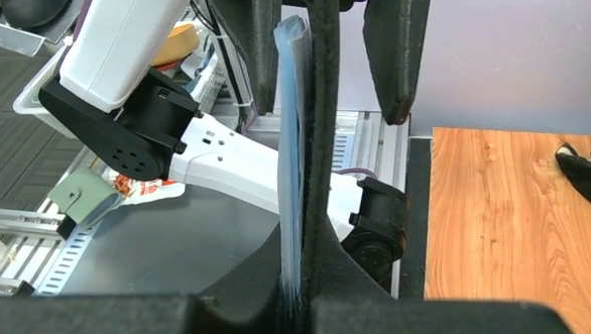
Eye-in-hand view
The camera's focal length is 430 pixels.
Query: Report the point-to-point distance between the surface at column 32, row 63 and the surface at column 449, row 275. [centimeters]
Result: ~299.5 cm
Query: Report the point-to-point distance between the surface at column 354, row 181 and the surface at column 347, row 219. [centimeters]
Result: ~4.7 cm
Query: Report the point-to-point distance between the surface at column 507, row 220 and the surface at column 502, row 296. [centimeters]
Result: ~11.5 cm
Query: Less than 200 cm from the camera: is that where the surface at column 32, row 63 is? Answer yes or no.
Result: no
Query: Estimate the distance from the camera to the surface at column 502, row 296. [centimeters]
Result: ~51.4 cm
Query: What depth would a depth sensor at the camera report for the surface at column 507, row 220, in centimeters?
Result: ~58.2 cm
